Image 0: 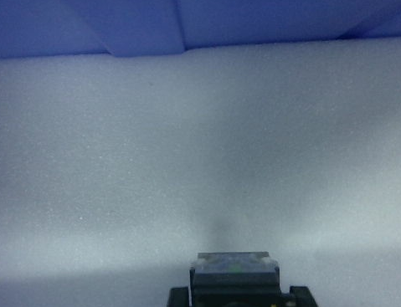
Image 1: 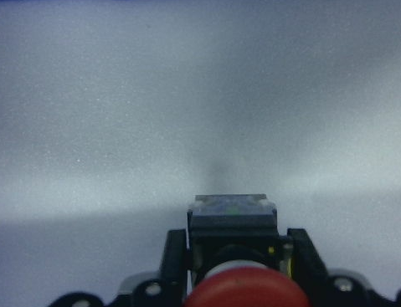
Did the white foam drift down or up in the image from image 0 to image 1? Up.
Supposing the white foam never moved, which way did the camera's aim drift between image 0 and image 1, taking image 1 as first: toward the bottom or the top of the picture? The top.
